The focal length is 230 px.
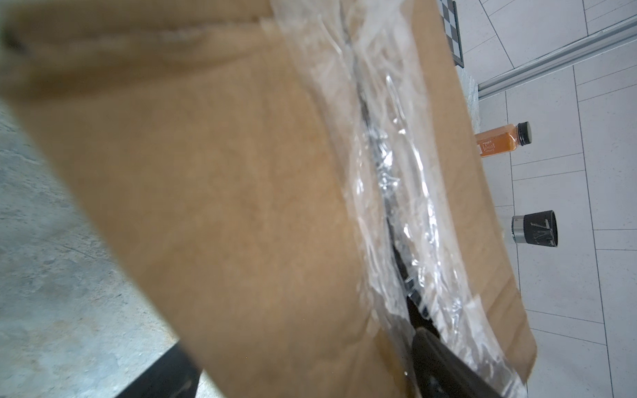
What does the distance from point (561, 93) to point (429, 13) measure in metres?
0.768

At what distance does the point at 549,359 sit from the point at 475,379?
2.360 feet

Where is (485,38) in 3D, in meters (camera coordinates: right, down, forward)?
(0.383, -0.345, 0.574)

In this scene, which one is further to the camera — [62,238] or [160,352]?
[160,352]

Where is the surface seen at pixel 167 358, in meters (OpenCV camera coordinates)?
(-0.048, 0.048, 0.069)

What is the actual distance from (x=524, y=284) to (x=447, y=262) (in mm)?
686

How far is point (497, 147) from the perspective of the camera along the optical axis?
1.700 feet

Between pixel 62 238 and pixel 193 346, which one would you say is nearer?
pixel 193 346

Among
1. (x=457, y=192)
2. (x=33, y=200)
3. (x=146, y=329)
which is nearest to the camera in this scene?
(x=457, y=192)

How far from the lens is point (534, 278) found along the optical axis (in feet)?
1.881

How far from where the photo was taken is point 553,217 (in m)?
0.439

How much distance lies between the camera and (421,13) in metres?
0.080

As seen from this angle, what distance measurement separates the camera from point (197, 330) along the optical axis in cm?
5.9

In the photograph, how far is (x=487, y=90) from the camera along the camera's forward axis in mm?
700

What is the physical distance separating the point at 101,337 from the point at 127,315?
1.5cm

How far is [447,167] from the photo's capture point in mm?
94

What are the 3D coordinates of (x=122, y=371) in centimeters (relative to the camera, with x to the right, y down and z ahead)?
(-12.3, 10.1, 13.3)

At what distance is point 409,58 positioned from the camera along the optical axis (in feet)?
0.245

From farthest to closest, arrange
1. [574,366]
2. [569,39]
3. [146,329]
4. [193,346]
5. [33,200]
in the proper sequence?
[569,39]
[574,366]
[146,329]
[33,200]
[193,346]

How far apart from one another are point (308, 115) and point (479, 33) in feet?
2.290

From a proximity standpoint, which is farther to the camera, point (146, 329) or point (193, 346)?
point (146, 329)

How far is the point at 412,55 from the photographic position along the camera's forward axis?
76 millimetres

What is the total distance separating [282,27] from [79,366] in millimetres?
195
